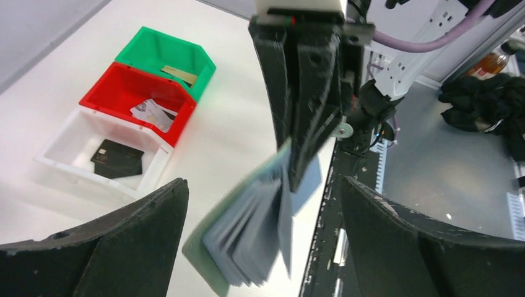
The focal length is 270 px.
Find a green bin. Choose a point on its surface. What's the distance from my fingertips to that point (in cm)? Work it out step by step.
Where the fingertips would meet: pixel (263, 182), depth ≈ 14.9 cm
Green bin: pixel (155, 51), depth ≈ 64.2 cm
Ahead = object depth - fingertip depth = 64.2 - 14.9 = 49.3 cm
Right of the fingertips ≈ -26.6 cm
Down from the fingertips ≈ -25.6 cm
Distance = √(ahead² + right² + down²) = √(49.3² + (-26.6)² + (-25.6)²) = 61.6 cm
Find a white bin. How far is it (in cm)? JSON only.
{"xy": [90, 127], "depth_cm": 51.8}
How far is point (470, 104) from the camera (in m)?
0.732
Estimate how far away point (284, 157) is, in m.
0.200
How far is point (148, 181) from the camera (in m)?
0.485
